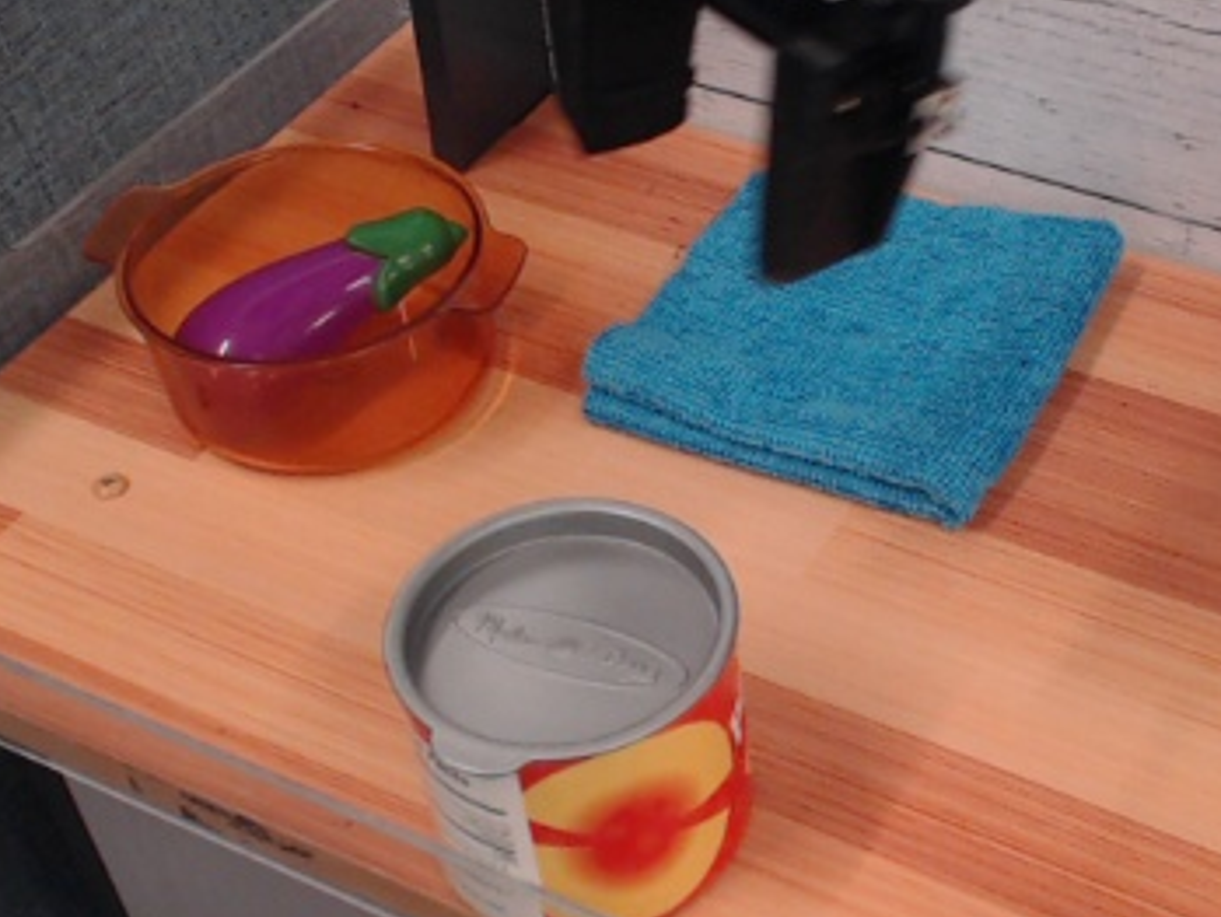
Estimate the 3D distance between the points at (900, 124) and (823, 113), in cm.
1.2
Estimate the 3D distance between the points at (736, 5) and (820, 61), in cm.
3.3
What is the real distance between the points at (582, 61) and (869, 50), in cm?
7.5
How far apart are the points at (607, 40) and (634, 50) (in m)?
0.008
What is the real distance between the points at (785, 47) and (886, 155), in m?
0.035
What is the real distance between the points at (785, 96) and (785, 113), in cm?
0.3
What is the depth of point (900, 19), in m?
0.340
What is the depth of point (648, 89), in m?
0.408
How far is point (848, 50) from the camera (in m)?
0.338
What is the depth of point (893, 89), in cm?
34.0
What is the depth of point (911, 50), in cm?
33.7
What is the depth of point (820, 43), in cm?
33.9
